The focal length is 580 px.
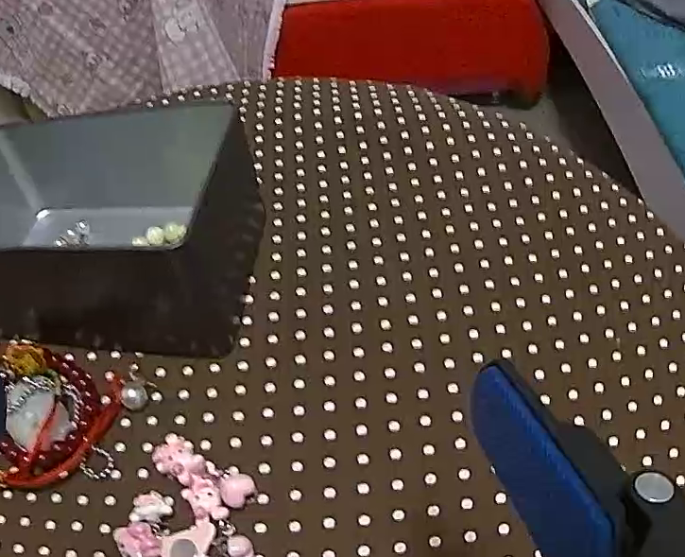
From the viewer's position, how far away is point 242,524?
0.634 ft

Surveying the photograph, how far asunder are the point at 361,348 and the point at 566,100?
1492 mm

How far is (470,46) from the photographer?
1352 millimetres

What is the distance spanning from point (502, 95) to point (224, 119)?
4.700ft

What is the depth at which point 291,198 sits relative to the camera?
0.996 ft

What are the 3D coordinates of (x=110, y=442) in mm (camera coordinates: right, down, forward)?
(-91, 69, 218)

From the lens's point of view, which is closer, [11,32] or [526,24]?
[11,32]

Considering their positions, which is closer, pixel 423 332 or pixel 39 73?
pixel 423 332

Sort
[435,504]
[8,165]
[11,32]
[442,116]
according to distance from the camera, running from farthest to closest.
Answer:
[11,32] > [442,116] > [8,165] > [435,504]

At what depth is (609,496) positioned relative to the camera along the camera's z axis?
0.075 m

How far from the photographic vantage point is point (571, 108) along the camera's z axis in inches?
57.80

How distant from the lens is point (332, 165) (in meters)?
0.316

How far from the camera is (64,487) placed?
0.204 metres

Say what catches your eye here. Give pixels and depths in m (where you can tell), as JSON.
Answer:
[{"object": "pink charm bracelet", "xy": [192, 516]}, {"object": "dark grey box", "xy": [97, 286], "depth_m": 0.212}, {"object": "brown polka-dot table", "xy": [427, 296], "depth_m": 0.253}]

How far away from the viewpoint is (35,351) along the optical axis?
23.4 centimetres

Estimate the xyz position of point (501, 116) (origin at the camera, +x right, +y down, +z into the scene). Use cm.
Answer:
(9.5, -9.1, 32.5)

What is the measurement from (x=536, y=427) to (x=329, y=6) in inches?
54.51

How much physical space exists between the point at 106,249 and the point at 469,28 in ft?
4.359
